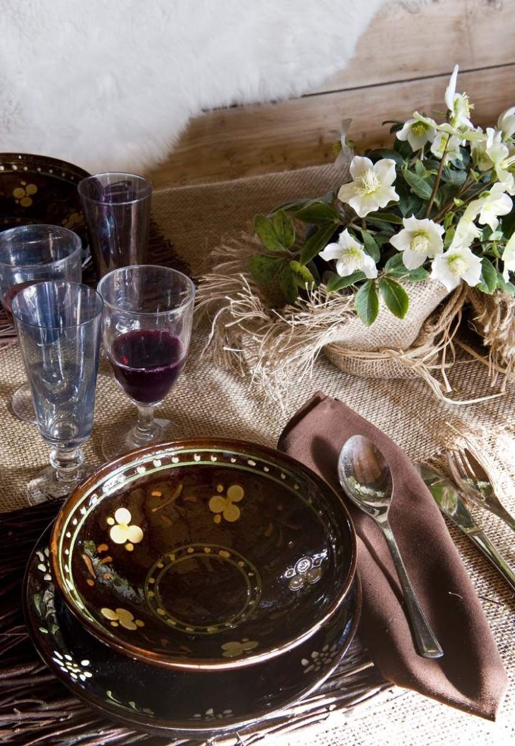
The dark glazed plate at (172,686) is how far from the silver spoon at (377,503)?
~26.6 cm
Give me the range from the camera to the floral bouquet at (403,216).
~120.5 cm
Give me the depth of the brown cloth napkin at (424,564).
~101.8 cm
